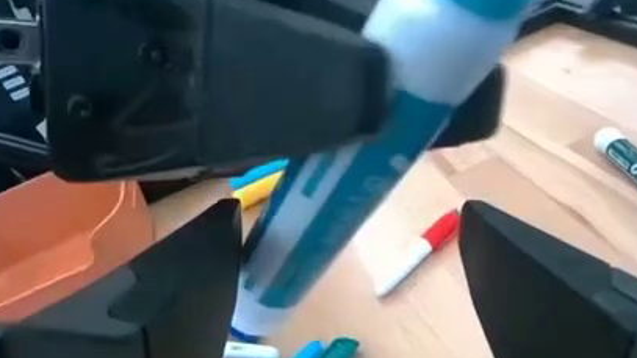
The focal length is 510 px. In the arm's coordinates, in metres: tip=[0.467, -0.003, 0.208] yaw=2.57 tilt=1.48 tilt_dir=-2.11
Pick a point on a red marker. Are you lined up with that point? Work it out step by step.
Red marker: pixel (443, 227)
Spot straight below the gripper: (356, 231)
Error right in the picture: about 0.032 m
Error up in the picture: about 0.214 m
Picture right, in the arm's axes = (cos(yaw), sin(yaw)) = (cos(2.57), sin(2.57)) = (-0.841, 0.541)
Picture up, in the arm's axes = (-sin(yaw), cos(yaw)) = (-0.541, -0.841)
Move = error right * picture right + error up * picture up = 0.032 * (-0.841, 0.541) + 0.214 * (-0.541, -0.841) = (-0.143, -0.163) m
New position = tip + move = (0.467, -0.003) + (-0.143, -0.163) = (0.324, -0.166) m
Distance to move = sqrt((-0.143)^2 + (-0.163)^2) = 0.217 m
Lined up (within 0.02 m)? 0.217 >= 0.02, so no
